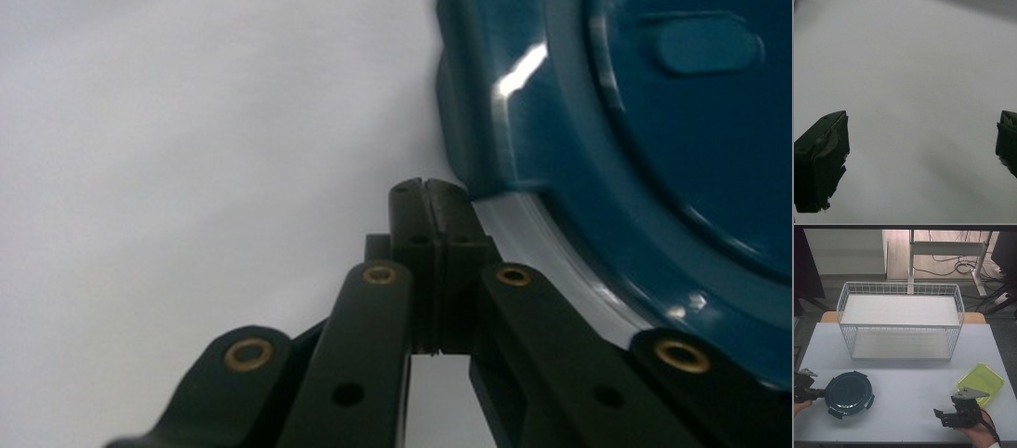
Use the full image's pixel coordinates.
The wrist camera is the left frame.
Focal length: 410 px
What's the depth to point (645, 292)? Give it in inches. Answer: 4.0 inches
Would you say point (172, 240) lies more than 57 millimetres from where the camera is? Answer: yes
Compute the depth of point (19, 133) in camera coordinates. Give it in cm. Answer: 11.8 centimetres
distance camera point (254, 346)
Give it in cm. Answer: 6.3 centimetres
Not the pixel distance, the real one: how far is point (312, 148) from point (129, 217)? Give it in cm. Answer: 5.8 centimetres
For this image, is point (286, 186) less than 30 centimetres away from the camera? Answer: yes
